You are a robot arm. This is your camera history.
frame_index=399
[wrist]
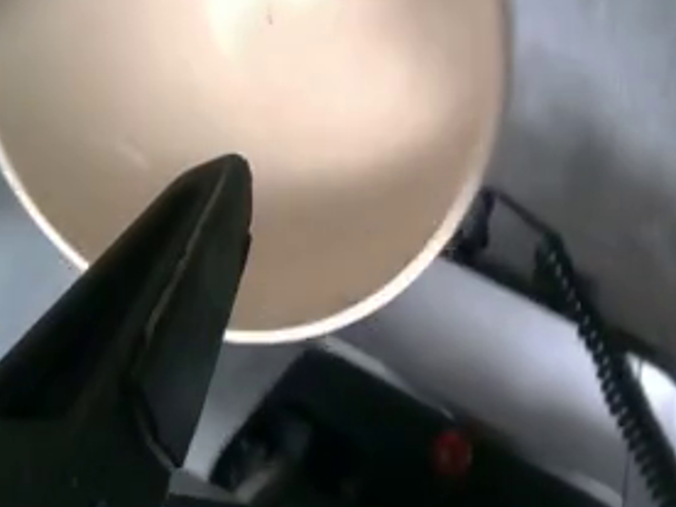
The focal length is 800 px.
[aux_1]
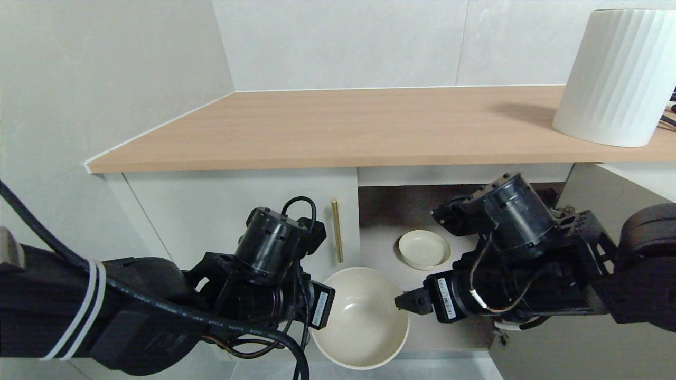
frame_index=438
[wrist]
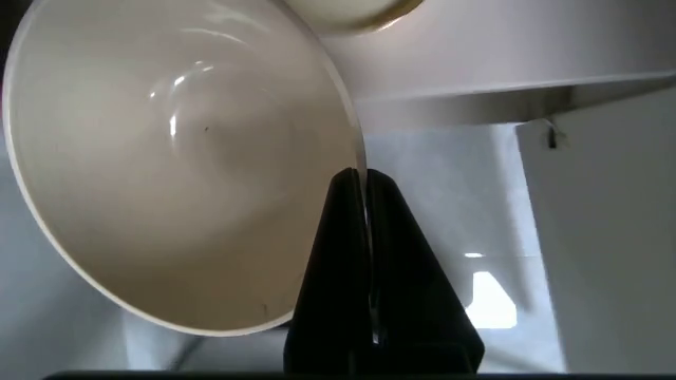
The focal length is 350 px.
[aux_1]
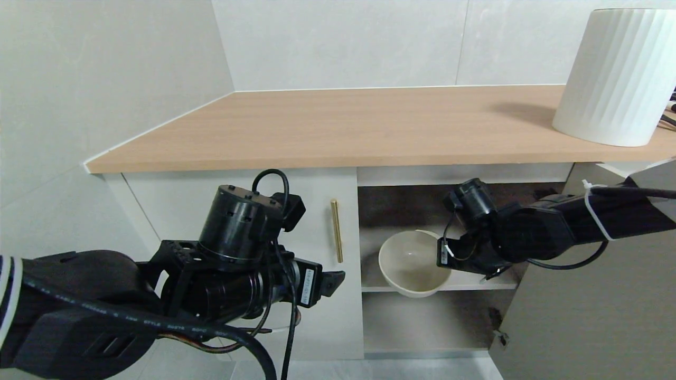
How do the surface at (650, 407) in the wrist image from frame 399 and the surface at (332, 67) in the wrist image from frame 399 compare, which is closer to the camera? surface at (332, 67) in the wrist image from frame 399
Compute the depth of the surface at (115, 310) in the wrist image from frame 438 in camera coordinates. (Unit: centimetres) 77.5
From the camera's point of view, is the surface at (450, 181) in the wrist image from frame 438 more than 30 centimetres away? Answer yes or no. yes
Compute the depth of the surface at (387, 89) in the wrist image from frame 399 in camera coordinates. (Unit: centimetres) 29.2
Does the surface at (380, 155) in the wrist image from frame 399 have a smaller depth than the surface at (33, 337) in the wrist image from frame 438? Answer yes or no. yes
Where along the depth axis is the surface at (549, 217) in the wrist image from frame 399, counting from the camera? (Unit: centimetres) 78.7
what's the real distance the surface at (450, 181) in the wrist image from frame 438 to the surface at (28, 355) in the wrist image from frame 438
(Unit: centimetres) 82.6
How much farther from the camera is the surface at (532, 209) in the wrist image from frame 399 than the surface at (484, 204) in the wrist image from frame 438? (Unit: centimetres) 12.4
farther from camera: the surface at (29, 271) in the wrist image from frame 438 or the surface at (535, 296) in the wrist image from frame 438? surface at (535, 296) in the wrist image from frame 438
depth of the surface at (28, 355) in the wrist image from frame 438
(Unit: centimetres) 60.5
